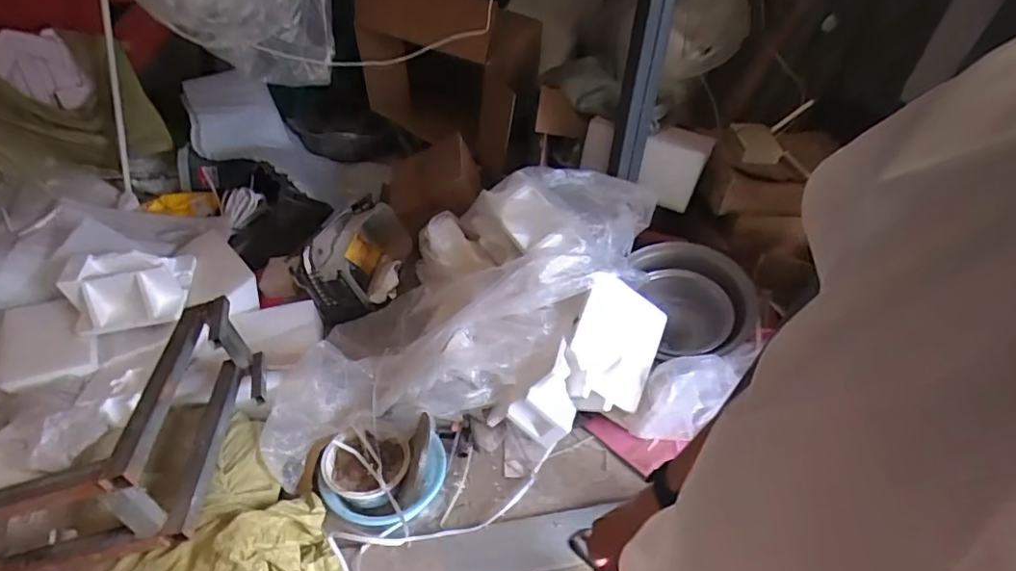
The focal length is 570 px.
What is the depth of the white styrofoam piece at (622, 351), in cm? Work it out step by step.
Opposite edges: (626, 282), (582, 410)
Physical size ≈ 36.7 cm
Size in pixels = √((626 - 582)² + (410 - 282)²) = 135 px
Distance from the camera = focal length × physical size / size in pixels = 570 × 36.7 / 135 = 155.0 cm
